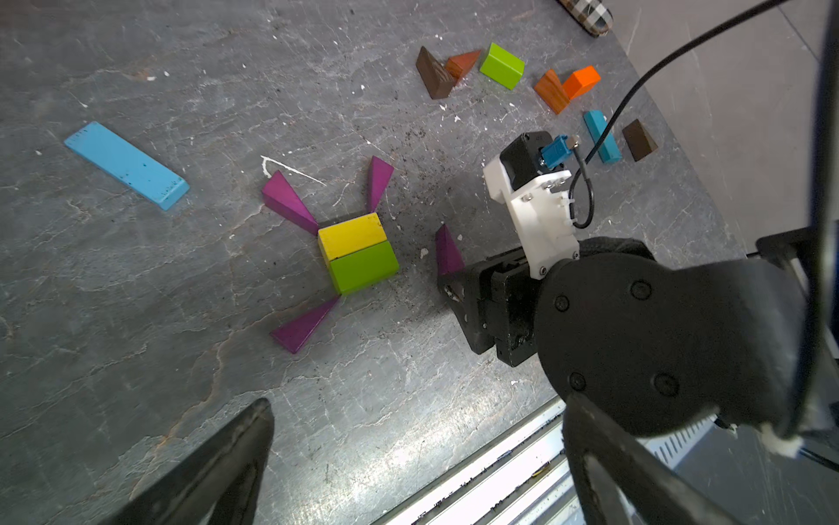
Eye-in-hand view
Am I, at my fingertips, closer than 10 cm to the yellow block seen at (356, 234)?
Answer: No.
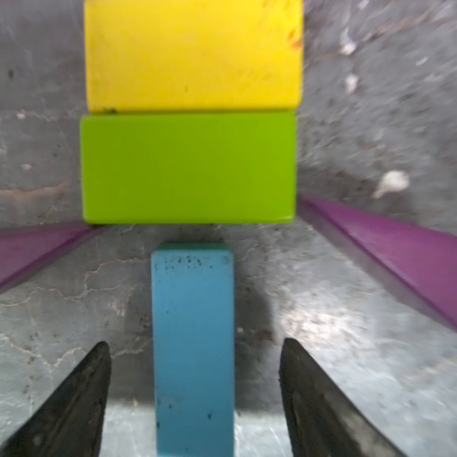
Am I, at my fingertips, closer than 3 cm to the green brick seen at (186, 168)?
Answer: No.
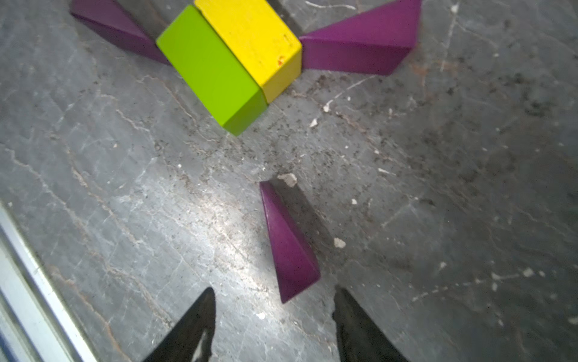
Am I, at my fingertips, closer than 7 cm to the green brick seen at (197, 53)?
Answer: No.
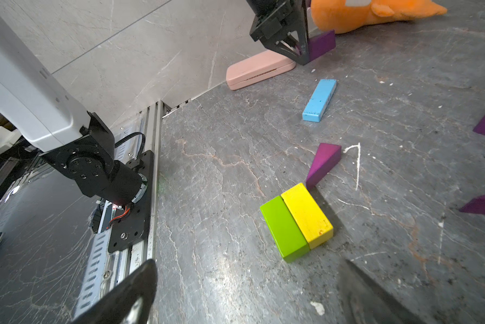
Am I, at my fingertips, closer than 20 cm to the green brick seen at (290, 240)?
Answer: Yes.
